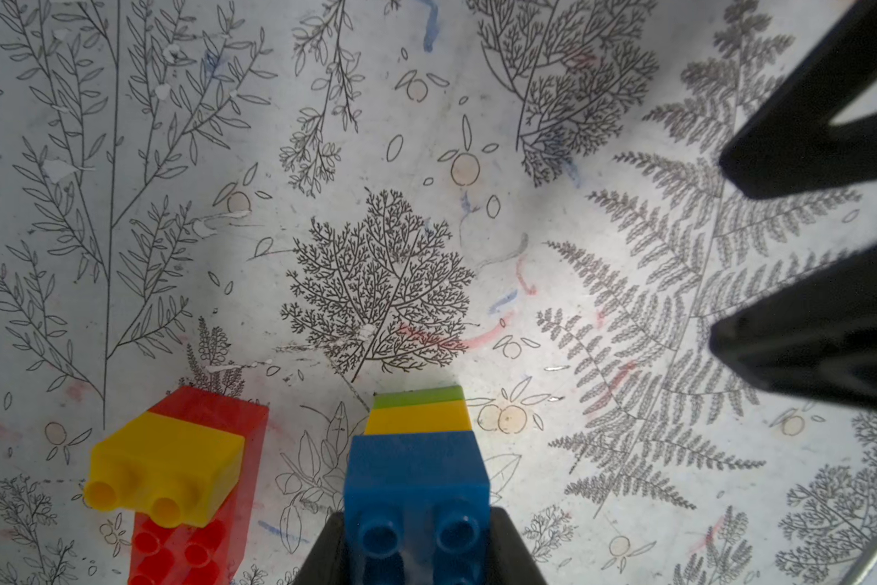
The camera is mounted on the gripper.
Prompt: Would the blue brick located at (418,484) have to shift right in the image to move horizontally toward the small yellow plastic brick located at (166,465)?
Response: No

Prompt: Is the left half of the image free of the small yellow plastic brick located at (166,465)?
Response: No

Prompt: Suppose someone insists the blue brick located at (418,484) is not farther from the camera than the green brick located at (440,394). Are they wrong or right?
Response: Right

